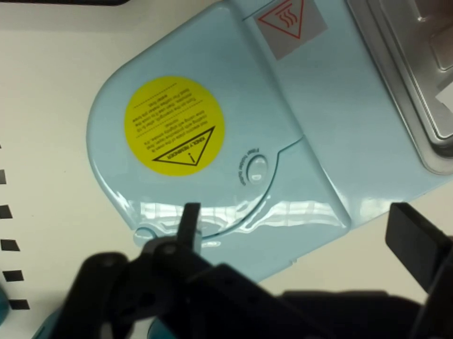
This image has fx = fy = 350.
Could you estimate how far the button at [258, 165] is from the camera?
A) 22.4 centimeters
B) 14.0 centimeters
A

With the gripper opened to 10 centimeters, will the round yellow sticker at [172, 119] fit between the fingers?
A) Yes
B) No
A

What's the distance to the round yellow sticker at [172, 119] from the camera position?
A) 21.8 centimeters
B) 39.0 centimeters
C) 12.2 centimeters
A

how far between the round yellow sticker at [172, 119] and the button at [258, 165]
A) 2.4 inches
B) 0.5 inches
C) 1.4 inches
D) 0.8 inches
A

